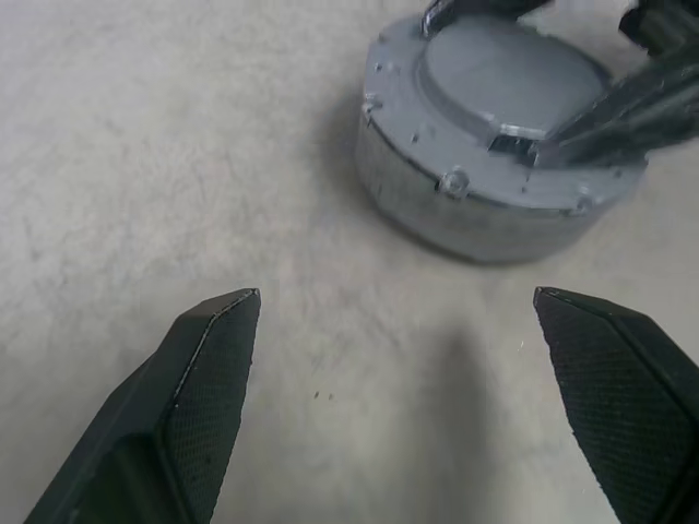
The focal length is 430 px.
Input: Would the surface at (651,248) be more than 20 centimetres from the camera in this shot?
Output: Nope
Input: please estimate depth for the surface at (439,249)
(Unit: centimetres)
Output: About 11.9 centimetres
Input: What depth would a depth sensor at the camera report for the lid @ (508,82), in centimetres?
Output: About 11.3 centimetres
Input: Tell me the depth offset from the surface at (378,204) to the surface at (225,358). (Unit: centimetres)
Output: About -4.5 centimetres
